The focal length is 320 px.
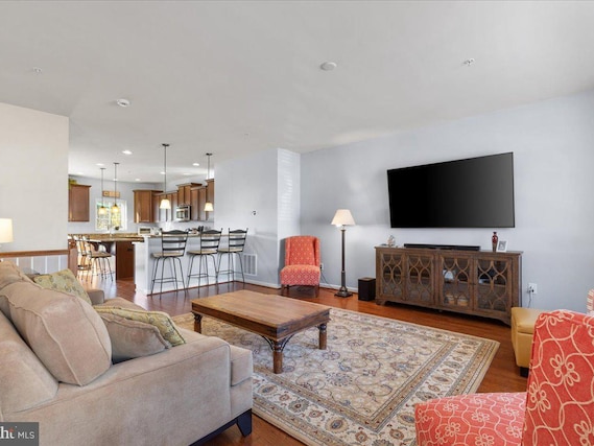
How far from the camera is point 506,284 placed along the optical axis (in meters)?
3.64

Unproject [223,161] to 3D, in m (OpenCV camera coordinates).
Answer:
(-1.62, -1.37, 7.05)

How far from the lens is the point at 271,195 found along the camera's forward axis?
6080mm

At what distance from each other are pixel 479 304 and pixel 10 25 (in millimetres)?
5159

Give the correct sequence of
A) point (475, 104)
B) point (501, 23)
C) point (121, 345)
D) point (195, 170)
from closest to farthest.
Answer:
point (121, 345), point (501, 23), point (475, 104), point (195, 170)

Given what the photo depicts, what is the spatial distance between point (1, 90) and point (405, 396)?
15.8ft

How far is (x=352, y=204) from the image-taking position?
5563mm

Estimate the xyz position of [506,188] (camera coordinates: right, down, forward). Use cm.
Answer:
(261, -43, 392)

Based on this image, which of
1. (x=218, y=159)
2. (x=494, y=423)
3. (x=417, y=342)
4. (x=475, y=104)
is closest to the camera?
(x=494, y=423)

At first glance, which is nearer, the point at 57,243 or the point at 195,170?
the point at 57,243

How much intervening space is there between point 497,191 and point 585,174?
84cm

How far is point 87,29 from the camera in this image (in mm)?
2375

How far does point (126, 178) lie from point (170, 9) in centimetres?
865

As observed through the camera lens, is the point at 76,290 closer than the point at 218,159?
Yes

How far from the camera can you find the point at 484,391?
2210mm

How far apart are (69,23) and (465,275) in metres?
4.63

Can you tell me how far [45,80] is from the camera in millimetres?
3179

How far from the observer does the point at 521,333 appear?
2441 millimetres

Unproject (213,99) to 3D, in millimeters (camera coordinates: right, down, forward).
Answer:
(-971, -1435, 3708)

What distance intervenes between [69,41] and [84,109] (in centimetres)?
165

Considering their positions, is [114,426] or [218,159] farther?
[218,159]

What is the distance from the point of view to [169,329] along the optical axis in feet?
5.13

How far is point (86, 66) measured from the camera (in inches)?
115
